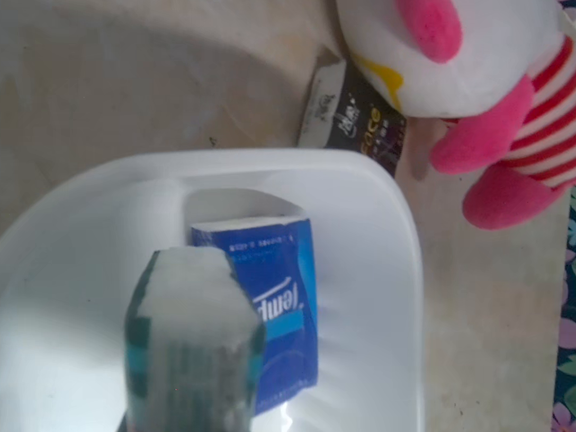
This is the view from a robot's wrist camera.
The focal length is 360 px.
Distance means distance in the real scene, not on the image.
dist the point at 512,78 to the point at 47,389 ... 0.233 meters
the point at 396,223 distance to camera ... 0.136 meters
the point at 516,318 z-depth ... 0.453 meters
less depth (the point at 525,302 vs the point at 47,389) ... the point at 47,389
